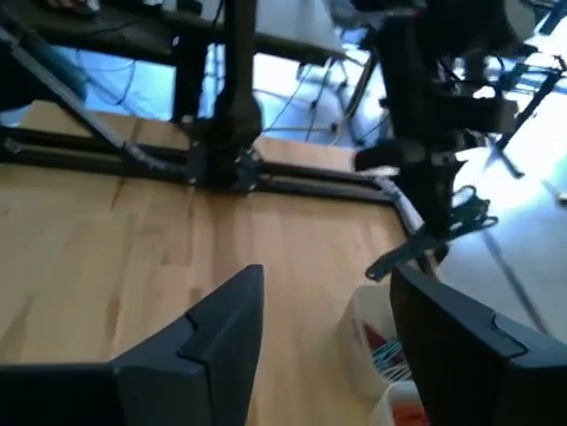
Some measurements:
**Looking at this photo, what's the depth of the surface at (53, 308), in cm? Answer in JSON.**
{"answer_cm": 49.2}

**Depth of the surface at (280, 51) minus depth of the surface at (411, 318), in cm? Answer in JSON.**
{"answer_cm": 86.4}

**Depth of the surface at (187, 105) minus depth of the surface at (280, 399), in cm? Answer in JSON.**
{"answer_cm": 53.8}

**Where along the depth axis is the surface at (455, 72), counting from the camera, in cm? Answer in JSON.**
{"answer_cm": 34.8}

